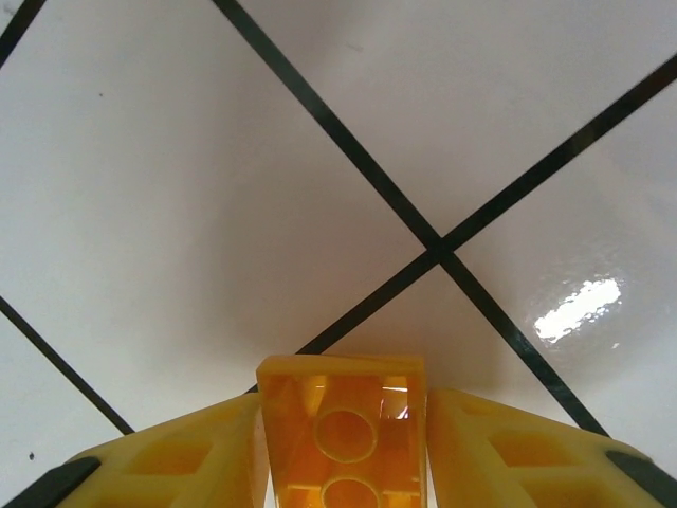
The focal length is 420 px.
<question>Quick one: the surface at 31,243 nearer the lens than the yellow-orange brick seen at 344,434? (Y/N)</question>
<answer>N</answer>
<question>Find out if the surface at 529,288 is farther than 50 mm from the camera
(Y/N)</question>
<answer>Y</answer>
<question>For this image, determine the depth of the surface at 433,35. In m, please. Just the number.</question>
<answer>0.081</answer>
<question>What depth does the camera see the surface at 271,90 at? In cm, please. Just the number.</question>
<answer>8.8</answer>
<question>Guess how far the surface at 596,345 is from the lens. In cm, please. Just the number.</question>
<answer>9.1</answer>
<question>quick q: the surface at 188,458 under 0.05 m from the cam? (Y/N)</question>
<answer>N</answer>
